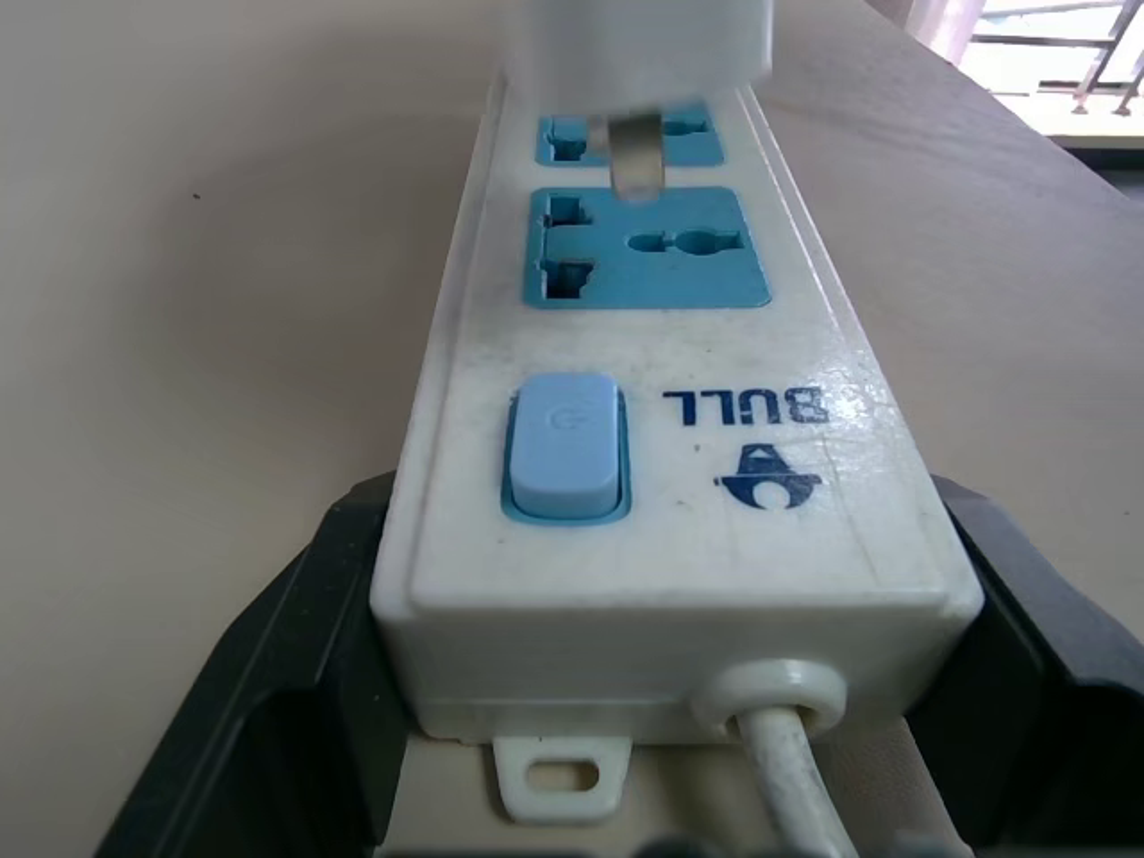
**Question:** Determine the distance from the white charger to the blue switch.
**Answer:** approx. 0.039 m

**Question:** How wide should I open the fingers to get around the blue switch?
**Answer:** approx. 0.011 m

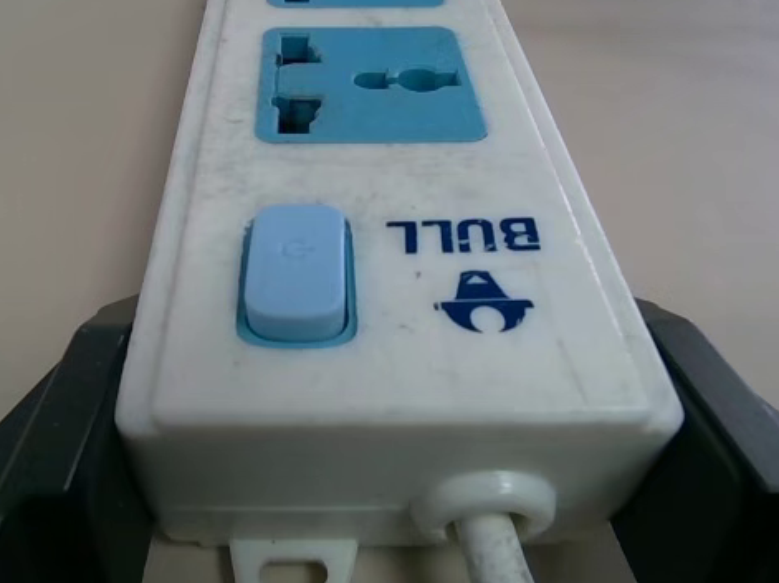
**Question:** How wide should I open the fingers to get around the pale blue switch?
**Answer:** approx. 0.011 m

